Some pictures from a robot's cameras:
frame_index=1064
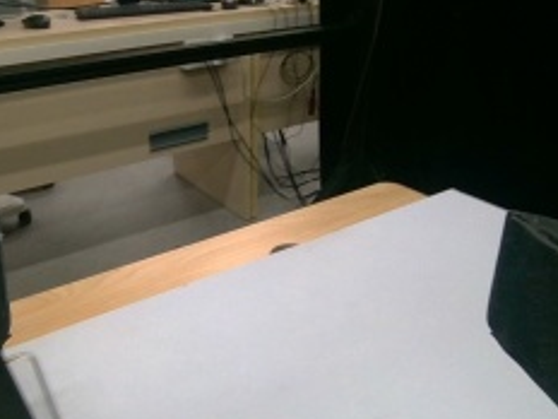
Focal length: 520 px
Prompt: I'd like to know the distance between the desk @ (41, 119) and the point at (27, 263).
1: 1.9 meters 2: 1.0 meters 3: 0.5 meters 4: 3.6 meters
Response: 3

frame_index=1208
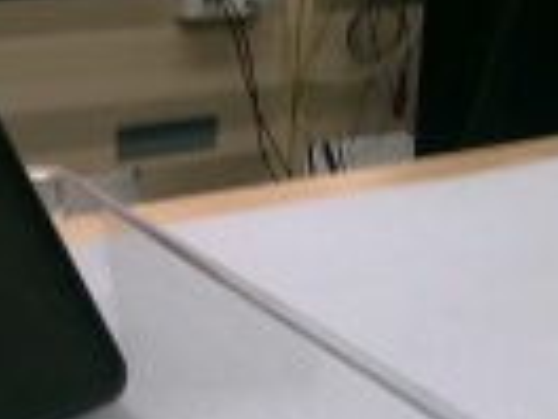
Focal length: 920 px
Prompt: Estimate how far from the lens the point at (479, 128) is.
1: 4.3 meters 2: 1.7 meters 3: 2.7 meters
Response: 2

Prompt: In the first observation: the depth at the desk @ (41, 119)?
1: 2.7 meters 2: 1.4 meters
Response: 2

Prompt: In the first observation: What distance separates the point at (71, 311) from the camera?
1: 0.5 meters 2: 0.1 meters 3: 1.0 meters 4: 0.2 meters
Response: 1

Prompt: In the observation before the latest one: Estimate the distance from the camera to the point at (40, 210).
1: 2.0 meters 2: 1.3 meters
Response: 1

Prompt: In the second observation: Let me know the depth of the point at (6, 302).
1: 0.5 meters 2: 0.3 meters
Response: 2

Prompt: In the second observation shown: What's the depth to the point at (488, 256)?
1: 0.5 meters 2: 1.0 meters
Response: 1

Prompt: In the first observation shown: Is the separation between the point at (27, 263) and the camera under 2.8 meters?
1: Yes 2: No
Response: 1

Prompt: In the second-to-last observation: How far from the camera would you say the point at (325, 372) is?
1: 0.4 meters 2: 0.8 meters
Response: 1

